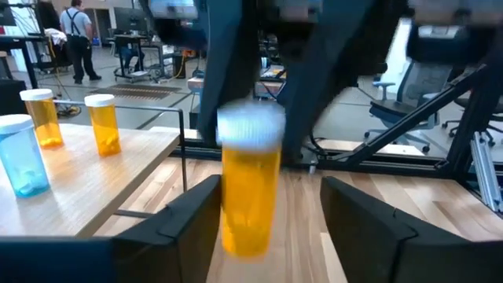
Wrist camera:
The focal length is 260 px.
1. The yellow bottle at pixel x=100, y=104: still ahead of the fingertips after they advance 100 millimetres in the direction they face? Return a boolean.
True
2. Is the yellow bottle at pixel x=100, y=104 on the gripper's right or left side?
To bring the tool in line with the yellow bottle at pixel x=100, y=104, nudge it left.
